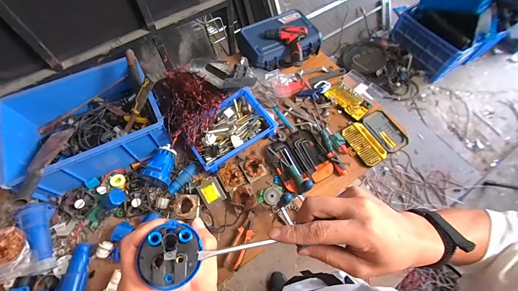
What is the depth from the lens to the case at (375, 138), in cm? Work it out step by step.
Edge pixels: (353, 150), (395, 123)
Physical size parallel to the image plane ≈ 20.7 cm
Apparent size = √((395 - 353)² + (150 - 123)²) = 50 px
Focal length ≈ 240 px
Depth = focal length × physical size / apparent size = 240 × 20.7 / 50 = 99.4 cm
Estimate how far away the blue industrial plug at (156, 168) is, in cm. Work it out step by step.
Edge pixels: (170, 144), (144, 179)
Physical size parallel to the image plane ≈ 15.6 cm
Apparent size = √((170 - 144)² + (179 - 144)²) = 44 px
Depth = focal length × physical size / apparent size = 240 × 15.6 / 44 = 85.1 cm
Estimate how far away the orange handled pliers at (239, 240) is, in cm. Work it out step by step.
Edge pixels: (252, 212), (227, 268)
Physical size parallel to the image plane ≈ 20.8 cm
Apparent size = √((252 - 227)² + (268 - 212)²) = 61 px
Depth = focal length × physical size / apparent size = 240 × 20.8 / 61 = 81.8 cm
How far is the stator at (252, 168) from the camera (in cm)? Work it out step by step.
Edge pixels: (247, 155), (260, 178)
Physical size parallel to the image plane ≈ 9.8 cm
Apparent size = √((260 - 247)² + (178 - 155)²) = 26 px
Depth = focal length × physical size / apparent size = 240 × 9.8 / 26 = 90.5 cm
